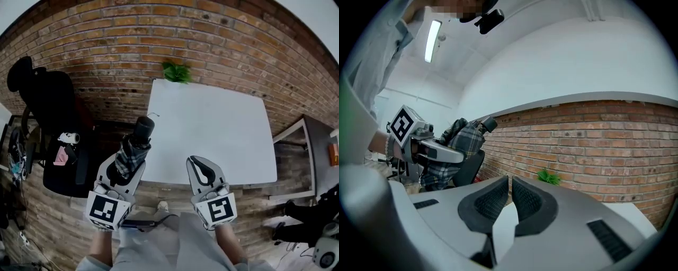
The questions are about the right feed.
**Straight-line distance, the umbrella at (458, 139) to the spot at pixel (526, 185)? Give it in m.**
Roughly 0.168 m

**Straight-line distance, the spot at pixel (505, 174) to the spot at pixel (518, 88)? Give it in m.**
Roughly 0.912 m

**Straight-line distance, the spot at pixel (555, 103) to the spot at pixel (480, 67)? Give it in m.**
Roughly 2.370 m

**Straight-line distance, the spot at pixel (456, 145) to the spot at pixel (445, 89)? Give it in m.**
Roughly 3.465 m

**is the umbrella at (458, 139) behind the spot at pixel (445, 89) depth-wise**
No

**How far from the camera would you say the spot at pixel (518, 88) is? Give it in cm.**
Roughly 70.6 cm

